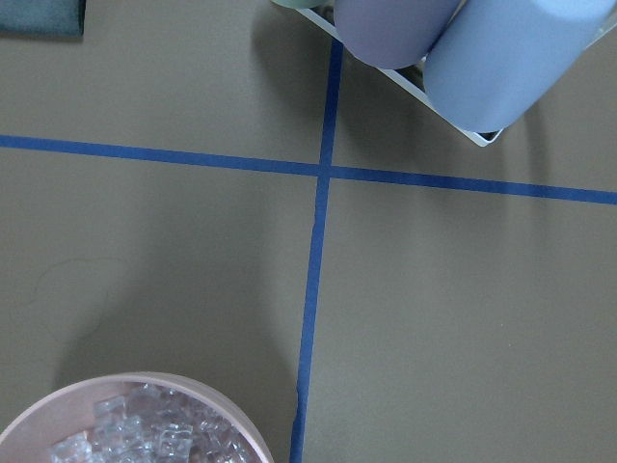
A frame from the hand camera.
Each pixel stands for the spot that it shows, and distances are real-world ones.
Q1. How far is the spot at column 47, row 89 from the spot at column 65, row 22? Round it. Write numbers in words.
A1. Two inches

Q2. depth from camera for the spot at column 47, row 89
Round it. Write numbers in words.
A2. Fifteen inches

Q3. distance camera the spot at column 65, row 22
Round it. Write numbers in words.
A3. Fifteen inches

Q4. I want to know how far the spot at column 131, row 75 is from the camera. Round it. Write numbers in words.
A4. Fifteen inches

Q5. Depth of the spot at column 278, row 324 from the viewer? Round it. Write numbers in words.
A5. Fifteen inches

Q6. How far apart are the spot at column 362, row 130 and the spot at column 227, row 114 in real space, point to point? Round it. Write numbers in words.
A6. Five inches

Q7. Could you estimate how far the spot at column 362, row 130 is from the camera? Round it. Write numbers in words.
A7. Fifteen inches

Q8. Is the separation between the spot at column 58, row 278 and the camera under 30 inches? Answer yes or no.
A8. Yes

